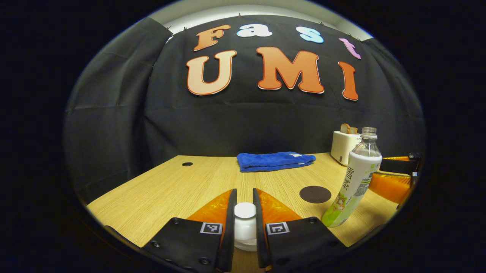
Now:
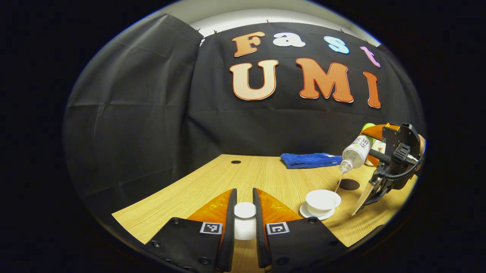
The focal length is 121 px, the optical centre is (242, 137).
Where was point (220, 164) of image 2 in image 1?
[170, 167]
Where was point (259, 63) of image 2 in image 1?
[216, 55]
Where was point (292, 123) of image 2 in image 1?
[248, 118]
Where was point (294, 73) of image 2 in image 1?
[254, 63]
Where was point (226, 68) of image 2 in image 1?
[184, 63]
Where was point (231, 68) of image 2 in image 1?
[188, 62]
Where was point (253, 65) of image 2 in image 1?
[210, 58]
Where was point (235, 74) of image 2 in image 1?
[190, 68]
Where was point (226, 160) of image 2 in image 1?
[178, 162]
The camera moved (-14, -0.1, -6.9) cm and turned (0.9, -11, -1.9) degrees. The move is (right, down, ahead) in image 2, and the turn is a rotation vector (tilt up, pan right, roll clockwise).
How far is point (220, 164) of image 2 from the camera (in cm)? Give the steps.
Same point in image 1: (170, 167)
Lens distortion: too large to triangulate
Depth by eye ≈ 63.3 cm
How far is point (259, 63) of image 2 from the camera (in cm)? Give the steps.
Same point in image 1: (216, 55)
Lens distortion: too large to triangulate
Depth by eye ≈ 67.8 cm
